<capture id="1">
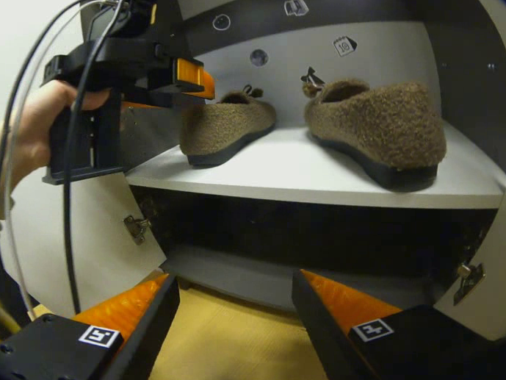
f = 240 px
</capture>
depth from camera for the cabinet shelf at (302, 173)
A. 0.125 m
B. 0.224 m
B.

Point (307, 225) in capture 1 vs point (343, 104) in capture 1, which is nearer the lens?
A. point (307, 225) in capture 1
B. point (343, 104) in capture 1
B.

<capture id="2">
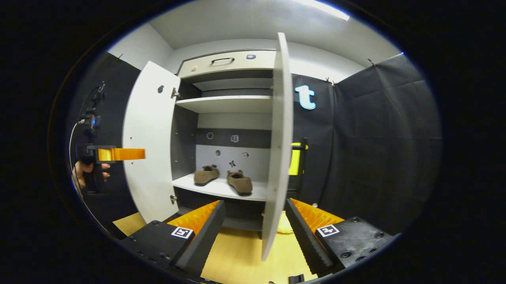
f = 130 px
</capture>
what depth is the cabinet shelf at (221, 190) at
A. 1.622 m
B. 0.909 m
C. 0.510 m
C.

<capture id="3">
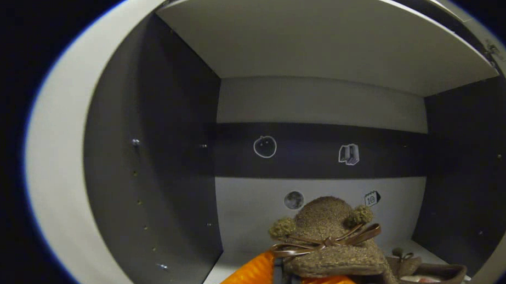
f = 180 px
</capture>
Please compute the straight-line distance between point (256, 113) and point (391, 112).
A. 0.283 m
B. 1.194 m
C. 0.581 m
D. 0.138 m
A.

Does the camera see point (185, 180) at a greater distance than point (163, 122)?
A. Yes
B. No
A.

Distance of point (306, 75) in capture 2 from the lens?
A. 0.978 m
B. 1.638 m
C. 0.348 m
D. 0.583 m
A.

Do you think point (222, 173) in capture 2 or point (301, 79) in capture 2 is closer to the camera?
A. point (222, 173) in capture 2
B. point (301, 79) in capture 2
A.

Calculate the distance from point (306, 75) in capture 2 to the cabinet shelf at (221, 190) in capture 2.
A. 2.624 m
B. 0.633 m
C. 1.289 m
C.

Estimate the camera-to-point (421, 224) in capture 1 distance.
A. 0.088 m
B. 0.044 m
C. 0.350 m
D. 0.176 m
C.

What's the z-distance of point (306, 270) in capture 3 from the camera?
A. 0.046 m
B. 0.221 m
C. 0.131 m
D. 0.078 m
D.

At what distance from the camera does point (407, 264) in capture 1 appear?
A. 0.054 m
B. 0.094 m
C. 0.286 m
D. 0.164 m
C.

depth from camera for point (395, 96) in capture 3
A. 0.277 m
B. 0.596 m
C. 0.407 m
A.

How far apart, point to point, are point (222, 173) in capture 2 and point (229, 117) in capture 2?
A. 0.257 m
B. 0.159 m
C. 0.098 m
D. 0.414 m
D.

